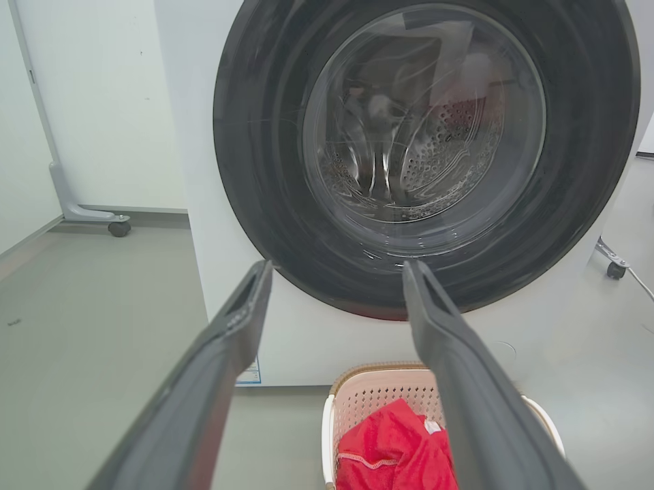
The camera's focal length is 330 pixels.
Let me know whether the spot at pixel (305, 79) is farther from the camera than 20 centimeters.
Yep.
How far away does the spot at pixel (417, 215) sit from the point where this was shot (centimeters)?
48.8 centimeters.
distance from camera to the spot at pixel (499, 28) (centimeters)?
33.8 centimeters.
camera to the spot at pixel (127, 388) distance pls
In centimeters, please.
58.1 centimeters.
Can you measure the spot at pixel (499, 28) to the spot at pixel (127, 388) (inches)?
29.7 inches.
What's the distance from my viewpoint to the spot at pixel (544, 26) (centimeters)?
32.8 centimeters.
